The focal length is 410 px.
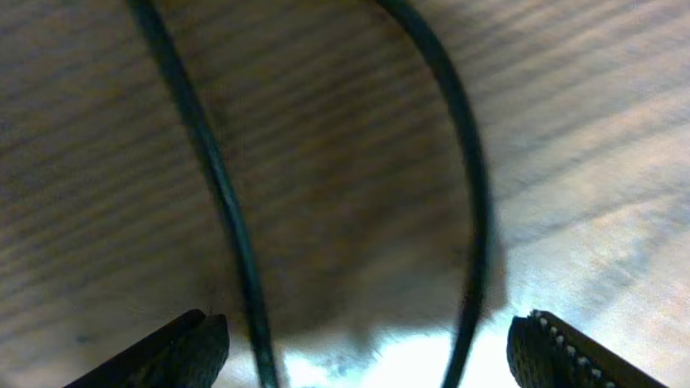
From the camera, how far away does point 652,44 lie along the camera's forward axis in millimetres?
93

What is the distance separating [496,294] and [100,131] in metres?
0.102

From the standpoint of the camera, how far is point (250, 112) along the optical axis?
9.3 centimetres

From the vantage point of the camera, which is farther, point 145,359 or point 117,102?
point 117,102

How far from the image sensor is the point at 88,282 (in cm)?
10.0

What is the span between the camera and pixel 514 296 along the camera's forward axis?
104mm

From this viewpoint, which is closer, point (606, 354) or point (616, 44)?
point (606, 354)

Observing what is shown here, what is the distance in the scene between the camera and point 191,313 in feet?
0.301

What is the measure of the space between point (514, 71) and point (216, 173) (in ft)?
0.240

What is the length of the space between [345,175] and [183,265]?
4.4 cm

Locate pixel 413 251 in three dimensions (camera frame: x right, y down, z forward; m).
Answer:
(0.017, 0.014, 0.101)

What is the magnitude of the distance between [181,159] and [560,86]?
0.090 meters

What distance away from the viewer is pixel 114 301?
101mm

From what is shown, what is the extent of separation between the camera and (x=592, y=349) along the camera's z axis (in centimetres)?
7.1

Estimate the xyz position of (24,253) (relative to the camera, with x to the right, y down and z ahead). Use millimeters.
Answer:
(-73, 14, 98)

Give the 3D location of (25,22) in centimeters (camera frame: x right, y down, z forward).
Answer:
(-6.6, -3.6, 8.9)

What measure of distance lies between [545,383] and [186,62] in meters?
0.104

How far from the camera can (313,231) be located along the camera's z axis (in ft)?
0.324

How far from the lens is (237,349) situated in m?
0.104

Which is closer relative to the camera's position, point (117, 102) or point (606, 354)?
point (606, 354)

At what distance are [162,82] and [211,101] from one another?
0.036 feet
